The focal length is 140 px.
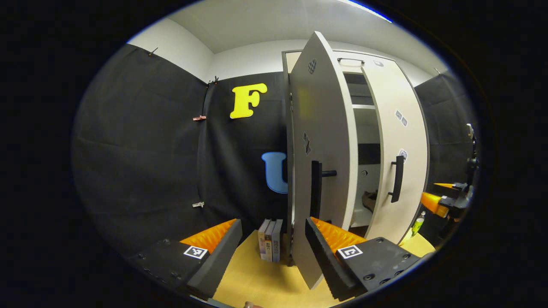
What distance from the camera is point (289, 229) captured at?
1.424 feet

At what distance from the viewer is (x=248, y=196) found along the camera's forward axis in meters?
0.948

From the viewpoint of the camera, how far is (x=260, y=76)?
95.5cm

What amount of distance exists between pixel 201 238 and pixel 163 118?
0.901m

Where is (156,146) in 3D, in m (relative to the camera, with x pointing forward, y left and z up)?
(0.591, 0.685, 0.058)

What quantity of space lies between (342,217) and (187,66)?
151.8cm

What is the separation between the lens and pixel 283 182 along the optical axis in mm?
924

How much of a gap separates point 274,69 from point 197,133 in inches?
34.50

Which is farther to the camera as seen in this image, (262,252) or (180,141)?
(180,141)

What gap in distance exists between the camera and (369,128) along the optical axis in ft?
1.861

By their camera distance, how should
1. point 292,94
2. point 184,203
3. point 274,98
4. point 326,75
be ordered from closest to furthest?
1. point 326,75
2. point 292,94
3. point 184,203
4. point 274,98

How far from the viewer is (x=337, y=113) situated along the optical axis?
18.2 cm

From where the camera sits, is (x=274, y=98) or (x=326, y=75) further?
(x=274, y=98)

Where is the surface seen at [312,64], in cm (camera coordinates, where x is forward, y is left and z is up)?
(23.3, -8.9, 23.2)

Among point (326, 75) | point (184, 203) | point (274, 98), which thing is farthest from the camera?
point (274, 98)

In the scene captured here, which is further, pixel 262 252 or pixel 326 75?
pixel 262 252

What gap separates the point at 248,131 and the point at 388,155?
85.4cm

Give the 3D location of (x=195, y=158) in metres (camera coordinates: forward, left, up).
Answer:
(0.913, 0.580, -0.020)

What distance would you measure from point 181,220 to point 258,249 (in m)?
0.560

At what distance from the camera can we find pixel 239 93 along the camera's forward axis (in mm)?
969

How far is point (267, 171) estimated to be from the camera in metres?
0.940

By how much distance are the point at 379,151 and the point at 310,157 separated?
534 mm

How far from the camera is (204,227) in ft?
2.824
